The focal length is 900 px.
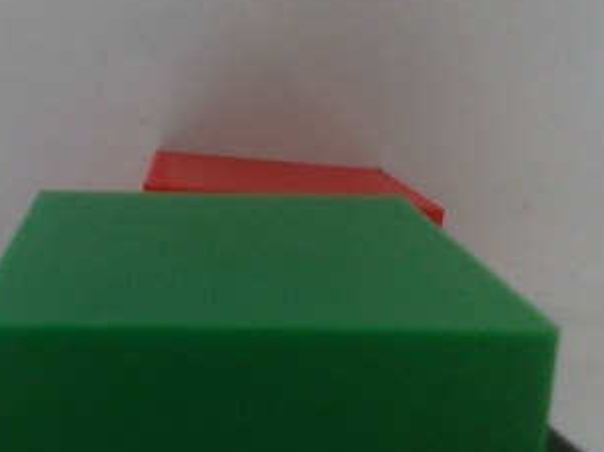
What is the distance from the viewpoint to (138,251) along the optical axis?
96mm

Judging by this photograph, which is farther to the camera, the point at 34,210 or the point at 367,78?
the point at 367,78

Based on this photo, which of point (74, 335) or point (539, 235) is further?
point (539, 235)

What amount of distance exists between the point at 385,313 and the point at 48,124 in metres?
0.120

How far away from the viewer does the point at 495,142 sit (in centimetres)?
19.8

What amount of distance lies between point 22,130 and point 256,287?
113 millimetres

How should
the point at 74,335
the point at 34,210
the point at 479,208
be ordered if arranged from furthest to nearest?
the point at 479,208 > the point at 34,210 > the point at 74,335

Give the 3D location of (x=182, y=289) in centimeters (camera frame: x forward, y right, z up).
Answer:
(8.4, -1.1, -0.6)

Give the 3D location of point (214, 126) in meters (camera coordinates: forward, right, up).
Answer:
(0.188, -0.018, 0.021)

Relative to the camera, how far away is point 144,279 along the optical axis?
0.284 ft

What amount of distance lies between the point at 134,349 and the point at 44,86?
0.392 feet

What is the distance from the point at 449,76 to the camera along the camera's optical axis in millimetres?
194

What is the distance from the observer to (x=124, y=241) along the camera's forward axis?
0.324 ft

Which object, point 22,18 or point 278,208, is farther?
point 22,18

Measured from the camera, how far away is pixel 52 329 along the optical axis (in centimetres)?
7.4

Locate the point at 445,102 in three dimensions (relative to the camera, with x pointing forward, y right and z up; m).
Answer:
(0.195, 0.030, 0.026)

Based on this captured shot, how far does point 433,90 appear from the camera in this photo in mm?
194

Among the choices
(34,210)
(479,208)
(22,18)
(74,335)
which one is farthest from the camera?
(479,208)

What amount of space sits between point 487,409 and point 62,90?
12.5 centimetres

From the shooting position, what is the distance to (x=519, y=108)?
0.198 metres

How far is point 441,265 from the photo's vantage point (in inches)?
3.92
